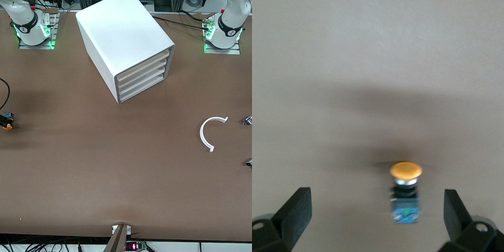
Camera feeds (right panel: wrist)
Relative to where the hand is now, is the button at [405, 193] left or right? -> right
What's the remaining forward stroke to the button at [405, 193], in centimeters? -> 12.7 centimeters
